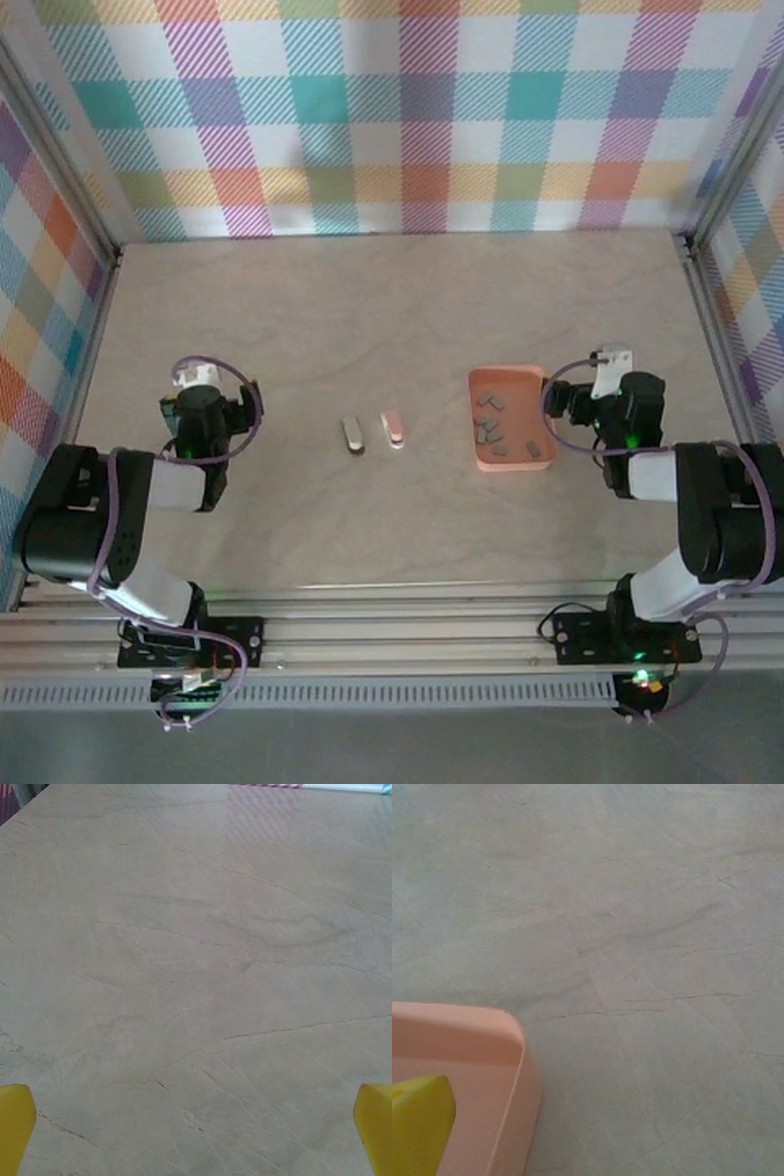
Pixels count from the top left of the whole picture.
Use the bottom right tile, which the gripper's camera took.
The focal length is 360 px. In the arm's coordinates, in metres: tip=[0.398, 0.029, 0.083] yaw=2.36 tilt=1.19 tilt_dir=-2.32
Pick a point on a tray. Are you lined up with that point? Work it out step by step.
Tray: at (475, 1015)
Spot straight below the gripper: (650, 1160)
Offset right in the image ≈ -0.066 m
Offset up in the image ≈ 0.046 m
Image right, in the arm's axes = (cos(yaw), sin(yaw)) = (cos(2.36), sin(2.36)) = (-0.710, 0.704)
Image up, in the arm's axes = (-sin(yaw), cos(yaw)) = (-0.704, -0.710)
Move = offset right × image right + offset up × image up = -0.066 × (-0.710, 0.704) + 0.046 × (-0.704, -0.710) = (0.014, -0.079) m
Target = tip + move = (0.398, 0.029) + (0.014, -0.079) = (0.412, -0.050) m
Length of the move = √(0.014² + (-0.079)²) = 0.080 m
Lined up (within 0.02 m)? 0.080 ≥ 0.02, so no
